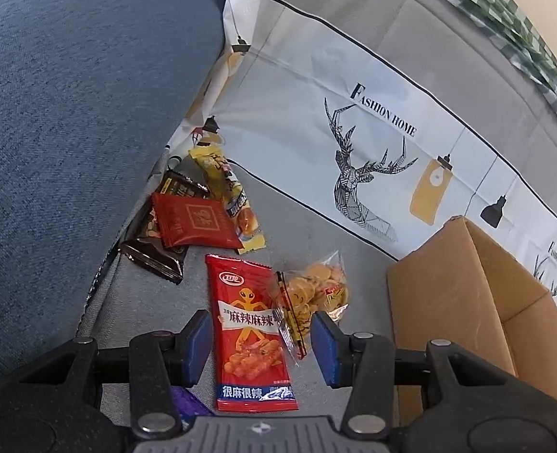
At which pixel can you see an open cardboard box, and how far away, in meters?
(442,296), 0.351 meters

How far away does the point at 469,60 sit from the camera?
51.4 cm

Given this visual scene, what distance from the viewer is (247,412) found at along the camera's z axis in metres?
0.234

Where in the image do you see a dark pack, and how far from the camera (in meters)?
(156,253), 0.275 meters

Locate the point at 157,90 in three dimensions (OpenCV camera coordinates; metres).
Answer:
(-0.077, -0.088, 0.210)

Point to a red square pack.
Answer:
(197, 221)

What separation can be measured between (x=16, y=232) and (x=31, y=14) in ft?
0.382

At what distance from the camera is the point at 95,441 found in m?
0.050

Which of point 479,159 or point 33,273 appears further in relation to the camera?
point 479,159

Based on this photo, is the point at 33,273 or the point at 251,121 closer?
the point at 33,273

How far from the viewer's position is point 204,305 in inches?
11.12

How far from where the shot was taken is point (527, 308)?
490 millimetres

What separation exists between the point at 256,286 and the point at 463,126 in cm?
49.4

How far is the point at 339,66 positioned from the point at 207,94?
0.229 metres

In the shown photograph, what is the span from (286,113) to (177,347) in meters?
0.466

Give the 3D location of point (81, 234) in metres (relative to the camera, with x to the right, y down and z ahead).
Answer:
(-0.077, 0.003, 0.126)

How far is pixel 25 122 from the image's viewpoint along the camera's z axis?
0.100 m

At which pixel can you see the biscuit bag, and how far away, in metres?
[315, 291], 0.294 metres

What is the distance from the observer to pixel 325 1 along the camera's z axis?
1.494 feet

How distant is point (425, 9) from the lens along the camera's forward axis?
47.1 cm

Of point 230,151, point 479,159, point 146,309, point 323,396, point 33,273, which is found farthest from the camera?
point 479,159

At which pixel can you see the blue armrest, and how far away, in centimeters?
(33, 128), 10.3 centimeters
